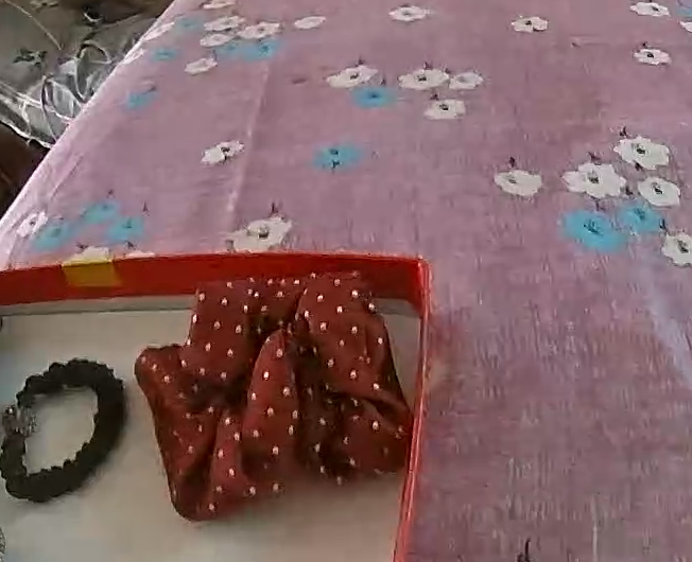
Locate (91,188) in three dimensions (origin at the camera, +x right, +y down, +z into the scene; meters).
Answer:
(-0.138, -0.058, 0.347)

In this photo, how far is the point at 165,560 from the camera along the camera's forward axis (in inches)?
7.46

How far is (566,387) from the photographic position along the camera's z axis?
0.710ft

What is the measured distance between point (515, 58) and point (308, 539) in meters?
0.297

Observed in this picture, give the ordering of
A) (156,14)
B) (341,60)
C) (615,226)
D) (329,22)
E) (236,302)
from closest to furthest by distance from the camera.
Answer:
(236,302) < (615,226) < (341,60) < (329,22) < (156,14)

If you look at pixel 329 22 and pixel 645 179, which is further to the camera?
pixel 329 22

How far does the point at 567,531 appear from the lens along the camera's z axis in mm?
183

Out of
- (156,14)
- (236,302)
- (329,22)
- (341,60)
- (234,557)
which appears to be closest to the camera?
(234,557)

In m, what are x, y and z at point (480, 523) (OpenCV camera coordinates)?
(0.043, 0.072, 0.189)

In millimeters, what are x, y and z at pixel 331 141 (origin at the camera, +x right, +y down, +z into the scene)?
(-6, -73, 333)

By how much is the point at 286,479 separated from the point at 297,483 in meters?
0.017

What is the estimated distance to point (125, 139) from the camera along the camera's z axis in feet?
1.226

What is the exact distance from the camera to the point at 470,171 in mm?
299

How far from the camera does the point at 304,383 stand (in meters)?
0.196

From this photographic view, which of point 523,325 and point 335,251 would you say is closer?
point 523,325

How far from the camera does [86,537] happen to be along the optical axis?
19.8 centimetres

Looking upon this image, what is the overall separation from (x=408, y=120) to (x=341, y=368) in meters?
0.184

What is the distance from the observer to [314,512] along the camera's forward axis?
194 mm

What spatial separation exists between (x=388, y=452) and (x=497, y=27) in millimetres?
309

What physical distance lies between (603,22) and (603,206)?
18.7cm

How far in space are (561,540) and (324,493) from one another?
0.253 ft

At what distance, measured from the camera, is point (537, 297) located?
9.61 inches
